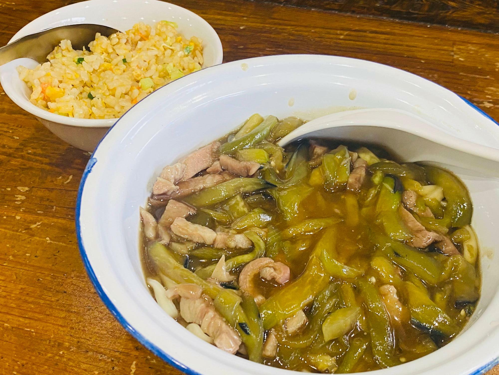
1. How far away from the viewer does the sliced pork at (201, 183) sit in mm?
307 millimetres
2. What is the true 3D distance from the sliced pork at (201, 183) to pixel (273, 128) in mm?
57 millimetres
3. Determine the distance from pixel (76, 108) to pixel (207, 111). Answer in mm.
84 millimetres
4. Along the viewing direction, how far away is pixel (76, 108) in mm?
334 millimetres
5. Pixel (273, 128) — depth in mm?
329 millimetres
6. What's the z-distance of pixel (7, 280) from the camera in mm?
302 millimetres
7. Determine whether pixel (207, 111) is located at a distance greater than 200 millimetres from the camera. Return a boolean.
true
